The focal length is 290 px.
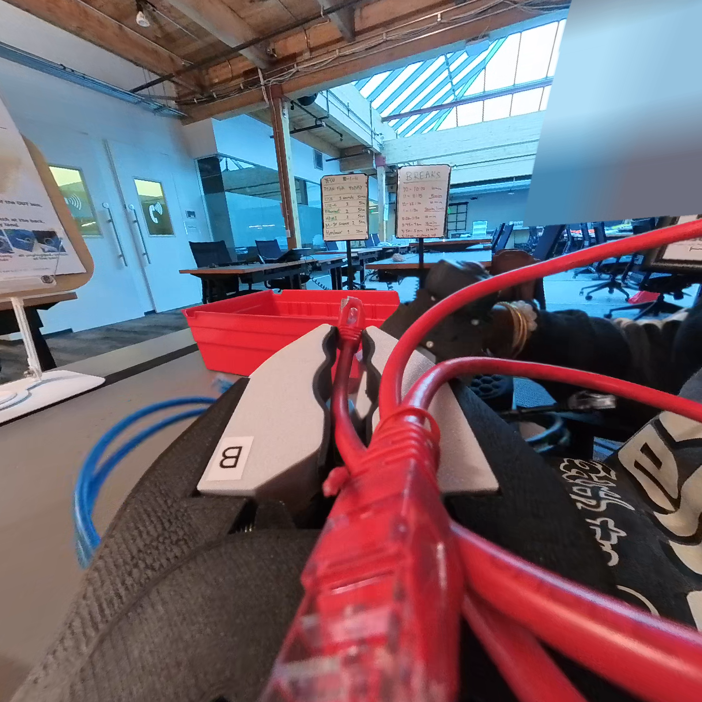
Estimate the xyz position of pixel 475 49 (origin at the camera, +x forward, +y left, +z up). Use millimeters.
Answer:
(3323, -1400, 3405)

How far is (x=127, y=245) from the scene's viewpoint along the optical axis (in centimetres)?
430.2

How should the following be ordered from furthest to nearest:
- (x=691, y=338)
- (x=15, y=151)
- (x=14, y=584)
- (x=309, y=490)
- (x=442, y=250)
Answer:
(x=442, y=250), (x=15, y=151), (x=691, y=338), (x=14, y=584), (x=309, y=490)

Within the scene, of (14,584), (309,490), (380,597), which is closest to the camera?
(380,597)

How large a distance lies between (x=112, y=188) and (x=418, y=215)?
4743mm

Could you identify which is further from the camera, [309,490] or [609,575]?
[309,490]

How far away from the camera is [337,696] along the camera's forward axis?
3.6cm

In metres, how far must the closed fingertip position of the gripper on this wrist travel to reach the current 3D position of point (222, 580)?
0.109

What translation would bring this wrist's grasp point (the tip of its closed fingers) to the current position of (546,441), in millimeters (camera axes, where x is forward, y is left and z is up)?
(131, -183, -95)

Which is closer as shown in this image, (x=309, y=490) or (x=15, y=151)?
(x=309, y=490)

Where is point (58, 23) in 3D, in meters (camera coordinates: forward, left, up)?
(3.052, 3.033, 3.397)

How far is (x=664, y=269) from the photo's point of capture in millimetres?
520

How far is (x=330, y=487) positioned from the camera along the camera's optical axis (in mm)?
66

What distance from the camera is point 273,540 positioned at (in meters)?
0.051

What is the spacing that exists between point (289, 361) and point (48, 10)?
5.303 meters

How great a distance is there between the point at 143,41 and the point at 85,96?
100.2 cm

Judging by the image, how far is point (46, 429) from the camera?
13.43 inches

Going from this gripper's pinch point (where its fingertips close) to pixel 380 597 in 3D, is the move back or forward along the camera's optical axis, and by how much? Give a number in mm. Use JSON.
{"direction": "back", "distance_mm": 100}

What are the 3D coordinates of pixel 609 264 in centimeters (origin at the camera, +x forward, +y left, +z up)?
(370.4, -325.4, 108.3)

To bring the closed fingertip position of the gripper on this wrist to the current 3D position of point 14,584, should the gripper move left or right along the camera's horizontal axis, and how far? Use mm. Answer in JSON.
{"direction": "left", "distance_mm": 203}

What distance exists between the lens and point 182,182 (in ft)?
16.339

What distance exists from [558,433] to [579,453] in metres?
0.024

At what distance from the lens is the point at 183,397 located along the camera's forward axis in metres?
0.396

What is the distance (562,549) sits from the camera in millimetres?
53

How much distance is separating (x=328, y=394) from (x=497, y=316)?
10.31 inches

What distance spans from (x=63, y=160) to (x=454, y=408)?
5500 mm

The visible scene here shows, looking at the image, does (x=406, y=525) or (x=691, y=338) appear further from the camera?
(x=691, y=338)
